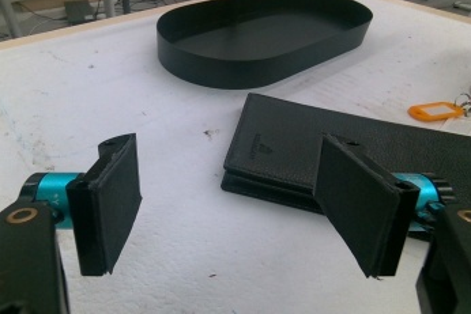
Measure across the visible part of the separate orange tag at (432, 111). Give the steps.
Physical span ≈ 4.6 cm
Edges: (409, 111), (462, 111)
Span in pixels = 462 - 409 = 53 px
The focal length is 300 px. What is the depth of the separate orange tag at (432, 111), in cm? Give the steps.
Depth = focal length * physical span / span in pixels = 300 * 4.6 / 53 = 26.0 cm
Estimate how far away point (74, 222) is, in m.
0.07
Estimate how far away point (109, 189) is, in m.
0.08
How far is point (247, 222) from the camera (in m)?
0.17
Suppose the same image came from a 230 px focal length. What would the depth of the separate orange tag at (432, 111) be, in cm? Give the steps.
Depth = focal length * physical span / span in pixels = 230 * 4.6 / 53 = 20.0 cm
